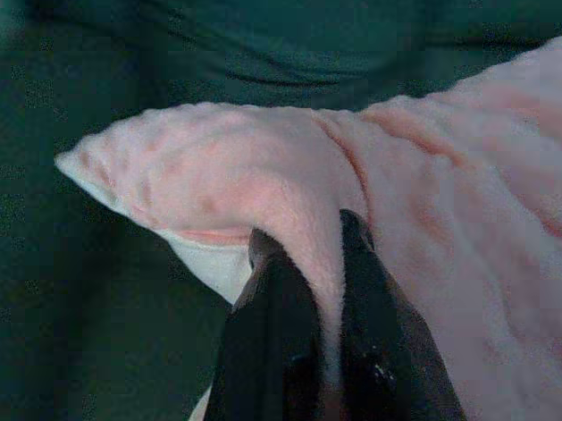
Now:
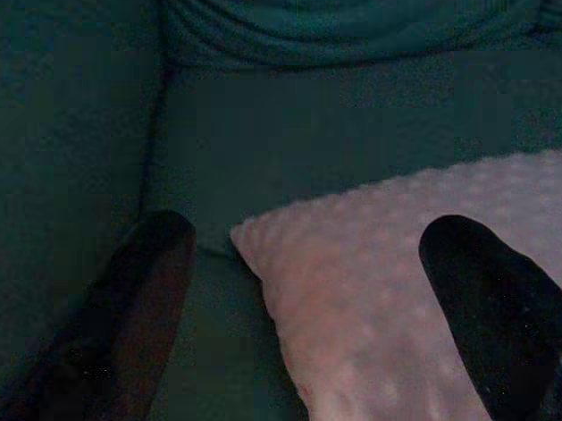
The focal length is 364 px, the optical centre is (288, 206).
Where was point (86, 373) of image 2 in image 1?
on the gripper
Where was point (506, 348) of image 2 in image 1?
on the gripper
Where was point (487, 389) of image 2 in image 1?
on the gripper
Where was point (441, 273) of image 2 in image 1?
on the gripper
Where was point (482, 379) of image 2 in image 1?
on the gripper
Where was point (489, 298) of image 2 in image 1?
on the gripper
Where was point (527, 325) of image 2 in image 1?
on the gripper
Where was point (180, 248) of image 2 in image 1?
on the gripper
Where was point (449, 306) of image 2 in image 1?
on the gripper
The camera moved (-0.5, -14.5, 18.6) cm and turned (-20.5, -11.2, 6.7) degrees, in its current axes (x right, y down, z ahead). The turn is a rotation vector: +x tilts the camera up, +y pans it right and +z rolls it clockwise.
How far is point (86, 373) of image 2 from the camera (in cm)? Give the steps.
In image 1: it moves with the camera, so can't triangulate
Depth by eye ≈ 5.5 cm
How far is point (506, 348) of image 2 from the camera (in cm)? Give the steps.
In image 1: it moves with the camera, so can't triangulate
Depth by eye ≈ 6.8 cm
